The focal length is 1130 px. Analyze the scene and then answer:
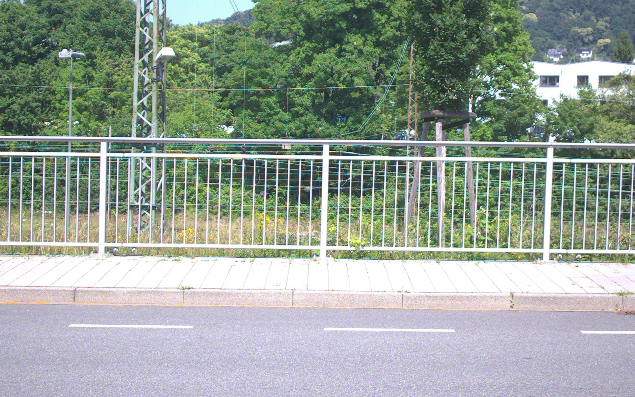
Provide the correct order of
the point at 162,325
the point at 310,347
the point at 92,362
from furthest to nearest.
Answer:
the point at 162,325 > the point at 310,347 > the point at 92,362

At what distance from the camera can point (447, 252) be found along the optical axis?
12.8 m

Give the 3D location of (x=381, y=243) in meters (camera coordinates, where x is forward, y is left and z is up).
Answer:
(12.51, -0.73, -0.54)

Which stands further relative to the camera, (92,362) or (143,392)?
(92,362)

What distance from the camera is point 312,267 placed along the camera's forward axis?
36.9 feet

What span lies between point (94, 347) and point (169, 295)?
2.72 meters

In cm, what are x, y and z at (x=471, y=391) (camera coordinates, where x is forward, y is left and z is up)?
(636, -87, -110)

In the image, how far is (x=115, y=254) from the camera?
39.5 feet

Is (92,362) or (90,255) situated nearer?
(92,362)

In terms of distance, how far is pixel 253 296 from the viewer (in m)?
10.3

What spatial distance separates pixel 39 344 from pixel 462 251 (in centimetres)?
658

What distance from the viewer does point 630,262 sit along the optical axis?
12027 mm

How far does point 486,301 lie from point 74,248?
4.77 meters

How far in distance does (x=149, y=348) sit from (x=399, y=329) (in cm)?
204

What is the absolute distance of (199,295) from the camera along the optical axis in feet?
33.9

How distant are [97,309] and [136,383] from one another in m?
2.80

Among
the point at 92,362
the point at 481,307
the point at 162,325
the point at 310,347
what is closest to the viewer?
the point at 92,362

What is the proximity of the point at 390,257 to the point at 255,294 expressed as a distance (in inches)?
90.4

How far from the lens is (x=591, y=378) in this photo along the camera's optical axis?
22.1ft

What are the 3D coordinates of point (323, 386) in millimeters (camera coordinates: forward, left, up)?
(6500, -45, -1091)

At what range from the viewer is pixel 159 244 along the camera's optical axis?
43.3 ft

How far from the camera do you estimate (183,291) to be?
33.9 feet

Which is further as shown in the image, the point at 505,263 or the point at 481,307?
the point at 505,263
